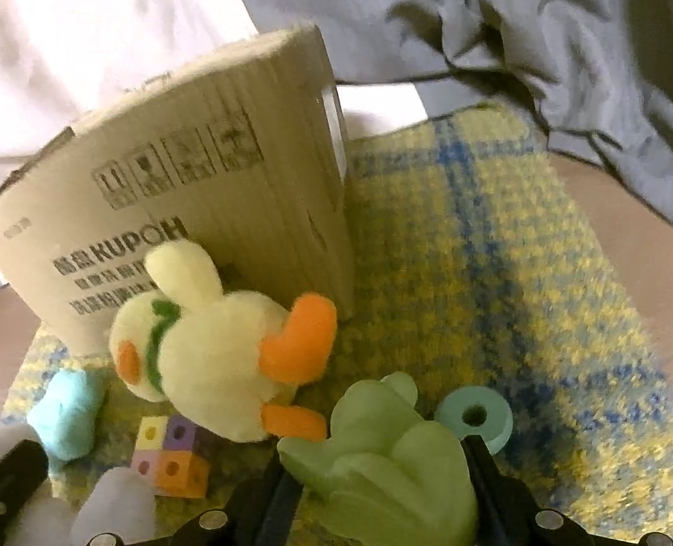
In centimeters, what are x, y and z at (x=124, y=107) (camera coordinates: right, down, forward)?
(-8.7, -7.1, 13.3)

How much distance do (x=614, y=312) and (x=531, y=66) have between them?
0.872ft

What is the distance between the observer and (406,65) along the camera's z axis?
1.229 feet

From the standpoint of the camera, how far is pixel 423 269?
0.792ft

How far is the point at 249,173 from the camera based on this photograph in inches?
6.06

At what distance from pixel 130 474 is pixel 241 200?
4.62 inches

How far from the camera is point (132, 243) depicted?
18.2 cm

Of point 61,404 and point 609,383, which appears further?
point 61,404

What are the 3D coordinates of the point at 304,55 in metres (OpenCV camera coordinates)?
(-0.018, -0.106, 0.168)

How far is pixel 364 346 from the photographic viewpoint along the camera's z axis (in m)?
0.209

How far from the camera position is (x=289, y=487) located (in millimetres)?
87

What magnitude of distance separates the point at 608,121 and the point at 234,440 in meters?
0.379

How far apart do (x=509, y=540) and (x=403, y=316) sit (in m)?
0.161

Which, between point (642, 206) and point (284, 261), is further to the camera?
point (642, 206)

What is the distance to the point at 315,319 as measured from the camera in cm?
14.6

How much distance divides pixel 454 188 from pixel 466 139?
100 mm

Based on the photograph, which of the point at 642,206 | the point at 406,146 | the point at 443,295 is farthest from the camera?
the point at 406,146

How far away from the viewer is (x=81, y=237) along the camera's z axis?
7.02 inches

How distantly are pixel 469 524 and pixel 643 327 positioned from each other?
0.174 m

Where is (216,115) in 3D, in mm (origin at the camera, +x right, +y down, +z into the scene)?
(-46, -61, 136)

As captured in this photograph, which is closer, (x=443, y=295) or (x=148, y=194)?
(x=148, y=194)

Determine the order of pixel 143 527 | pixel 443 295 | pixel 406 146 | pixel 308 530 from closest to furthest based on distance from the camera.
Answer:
pixel 143 527
pixel 308 530
pixel 443 295
pixel 406 146

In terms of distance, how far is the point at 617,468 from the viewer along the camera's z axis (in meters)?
0.122
